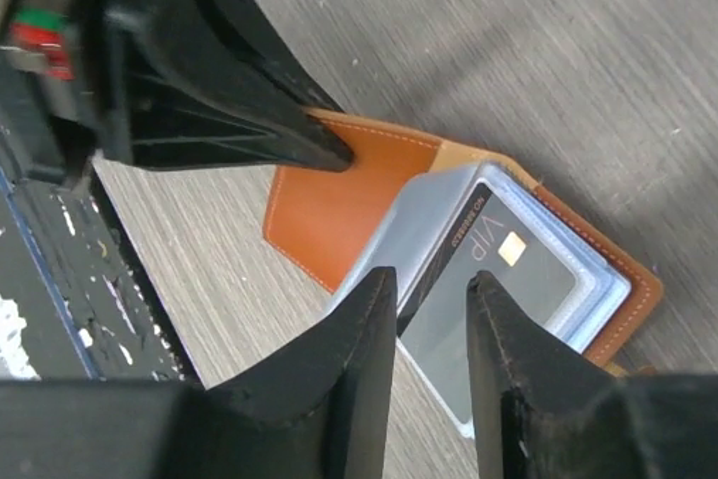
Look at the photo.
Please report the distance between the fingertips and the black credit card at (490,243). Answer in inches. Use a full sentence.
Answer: The gap from the gripper tips to the black credit card at (490,243) is around 3.1 in.
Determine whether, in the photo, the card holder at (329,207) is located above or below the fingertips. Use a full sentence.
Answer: The card holder at (329,207) appears above the fingertips in the photo.
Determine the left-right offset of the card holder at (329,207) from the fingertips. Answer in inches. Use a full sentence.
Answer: With respect to the gripper tips, the lateral displacement of the card holder at (329,207) is 1.7 in left.
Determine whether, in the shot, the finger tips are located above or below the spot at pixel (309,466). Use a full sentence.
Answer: The finger tips appear above the spot at pixel (309,466) in the shot.
